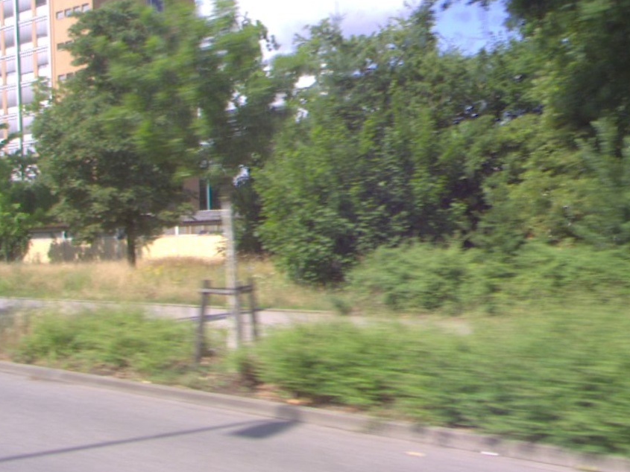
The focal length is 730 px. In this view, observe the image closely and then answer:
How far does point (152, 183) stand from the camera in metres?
30.5

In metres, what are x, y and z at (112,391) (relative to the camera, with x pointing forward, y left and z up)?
(8.81, 2.31, -1.74)

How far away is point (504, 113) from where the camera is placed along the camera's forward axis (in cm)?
2732

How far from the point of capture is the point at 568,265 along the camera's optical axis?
39.1ft

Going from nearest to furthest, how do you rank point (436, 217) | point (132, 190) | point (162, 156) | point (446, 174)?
point (162, 156) → point (436, 217) → point (446, 174) → point (132, 190)

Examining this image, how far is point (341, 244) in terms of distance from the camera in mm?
19653

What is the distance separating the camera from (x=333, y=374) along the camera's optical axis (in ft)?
23.2

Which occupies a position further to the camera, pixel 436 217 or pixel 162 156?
pixel 436 217

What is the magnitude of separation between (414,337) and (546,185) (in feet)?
57.5

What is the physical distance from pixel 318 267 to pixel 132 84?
1058 cm

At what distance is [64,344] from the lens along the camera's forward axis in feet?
36.6

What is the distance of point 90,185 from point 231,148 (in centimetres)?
2231

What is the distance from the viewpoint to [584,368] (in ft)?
17.3

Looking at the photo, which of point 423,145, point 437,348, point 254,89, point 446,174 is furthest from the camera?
point 446,174

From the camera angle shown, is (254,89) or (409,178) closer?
(254,89)

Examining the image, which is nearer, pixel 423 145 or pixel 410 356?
pixel 410 356

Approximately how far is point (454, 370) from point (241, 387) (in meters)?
2.85

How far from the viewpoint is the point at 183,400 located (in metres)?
8.09

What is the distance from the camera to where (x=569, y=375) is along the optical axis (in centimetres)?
528

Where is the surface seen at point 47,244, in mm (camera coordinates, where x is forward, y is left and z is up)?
(51616, 17559, -607)

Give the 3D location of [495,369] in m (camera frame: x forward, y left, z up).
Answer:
(5.73, -1.45, -1.04)

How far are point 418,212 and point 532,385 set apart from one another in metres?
15.1

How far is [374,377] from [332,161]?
15940mm
